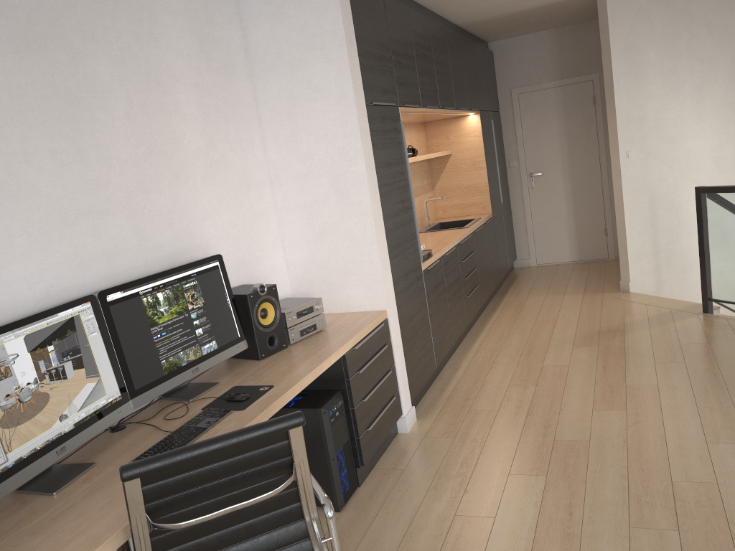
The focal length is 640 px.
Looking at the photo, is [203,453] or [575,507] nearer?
[203,453]

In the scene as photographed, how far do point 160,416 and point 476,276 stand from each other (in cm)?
379

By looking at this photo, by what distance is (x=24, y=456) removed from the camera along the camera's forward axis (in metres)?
1.91

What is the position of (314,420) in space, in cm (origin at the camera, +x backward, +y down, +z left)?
(-293, 67, 24)

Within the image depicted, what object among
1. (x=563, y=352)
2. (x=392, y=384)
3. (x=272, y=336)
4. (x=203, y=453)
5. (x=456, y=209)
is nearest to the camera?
(x=203, y=453)

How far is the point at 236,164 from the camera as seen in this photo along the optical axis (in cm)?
339

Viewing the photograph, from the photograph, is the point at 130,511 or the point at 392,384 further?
the point at 392,384

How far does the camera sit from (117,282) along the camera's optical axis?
254 cm

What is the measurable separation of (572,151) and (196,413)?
20.0 feet

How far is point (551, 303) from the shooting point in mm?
6006

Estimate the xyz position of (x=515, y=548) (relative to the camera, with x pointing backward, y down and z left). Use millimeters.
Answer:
(-2540, 1090, -591)

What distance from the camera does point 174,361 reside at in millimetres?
2590

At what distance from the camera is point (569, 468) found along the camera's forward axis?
10.1 feet

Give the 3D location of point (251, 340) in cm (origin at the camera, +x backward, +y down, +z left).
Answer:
(-302, 31, 55)

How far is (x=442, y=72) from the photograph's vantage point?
5191 mm

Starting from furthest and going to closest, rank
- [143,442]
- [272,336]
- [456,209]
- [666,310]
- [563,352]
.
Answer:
1. [456,209]
2. [666,310]
3. [563,352]
4. [272,336]
5. [143,442]

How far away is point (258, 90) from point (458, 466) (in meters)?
2.32

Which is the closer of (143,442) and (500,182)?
(143,442)

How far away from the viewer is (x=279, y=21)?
346 centimetres

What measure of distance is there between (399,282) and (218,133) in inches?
53.5

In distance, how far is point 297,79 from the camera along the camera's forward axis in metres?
3.50

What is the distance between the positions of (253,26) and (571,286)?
4.33m

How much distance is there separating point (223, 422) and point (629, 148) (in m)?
4.82
